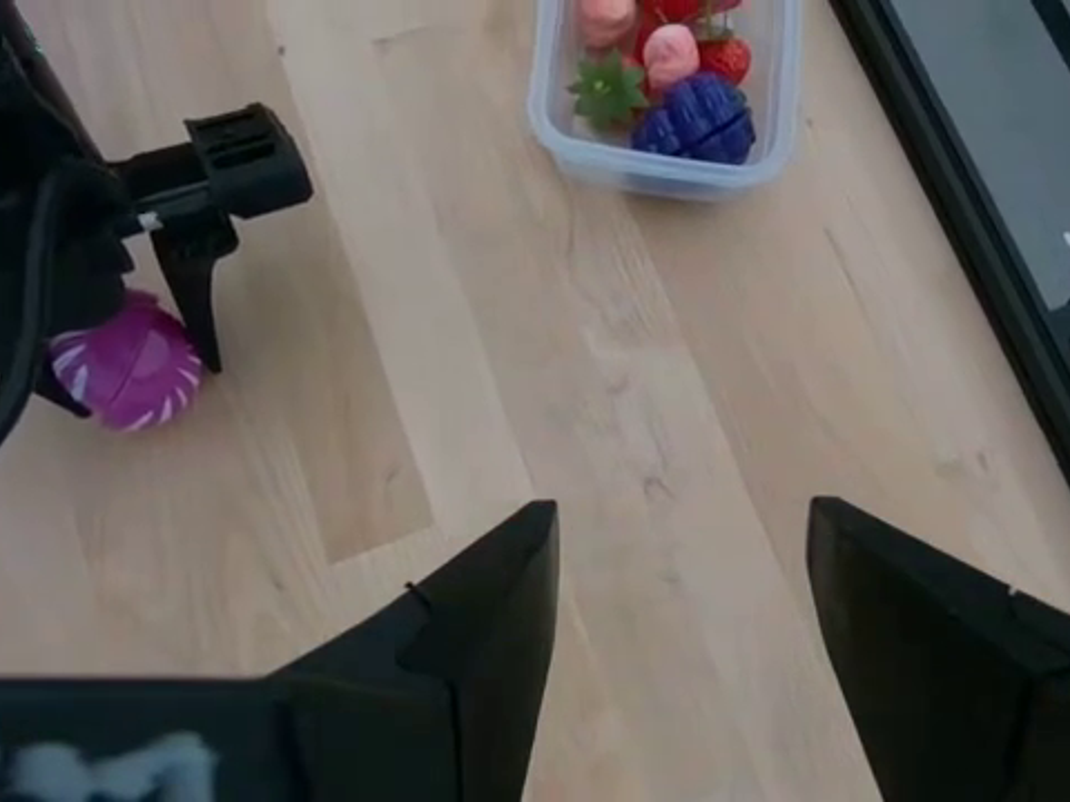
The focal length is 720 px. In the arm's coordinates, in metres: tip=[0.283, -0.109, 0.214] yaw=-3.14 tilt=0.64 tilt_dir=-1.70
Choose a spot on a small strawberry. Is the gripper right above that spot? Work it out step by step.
Small strawberry: pixel (725, 54)
Going straight down, the gripper lands at: (589, 579)
Gap right in the picture ≈ 0.063 m
Gap up in the picture ≈ 0.260 m
Picture right, in the arm's axes = (cos(yaw), sin(yaw)) = (cos(-3.14), sin(-3.14)) = (-1.000, -0.002)
Picture up, in the arm's axes = (-sin(yaw), cos(yaw)) = (0.002, -1.000)
Move = gap right × picture right + gap up × picture up = 0.063 × (-1.000, -0.002) + 0.260 × (0.002, -1.000) = (-0.062, -0.260) m
New position = tip + move = (0.283, -0.109) + (-0.062, -0.260) = (0.221, -0.369) m
Distance to move = √((-0.062)² + (-0.260)²) = 0.267 m
Lined up (within 0.02 m)? 0.267 ≥ 0.02, so no
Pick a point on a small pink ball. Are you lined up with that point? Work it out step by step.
Small pink ball: pixel (669, 47)
Going straight down, the gripper lands at: (589, 579)
Gap right in the picture ≈ 0.031 m
Gap up in the picture ≈ 0.244 m
Picture right, in the arm's axes = (cos(yaw), sin(yaw)) = (cos(-3.14), sin(-3.14)) = (-1.000, -0.002)
Picture up, in the arm's axes = (-sin(yaw), cos(yaw)) = (0.002, -1.000)
Move = gap right × picture right + gap up × picture up = 0.031 × (-1.000, -0.002) + 0.244 × (0.002, -1.000) = (-0.031, -0.244) m
New position = tip + move = (0.283, -0.109) + (-0.031, -0.244) = (0.252, -0.353) m
Distance to move = √((-0.031)² + (-0.244)²) = 0.246 m
Lined up (within 0.02 m)? 0.246 ≥ 0.02, so no
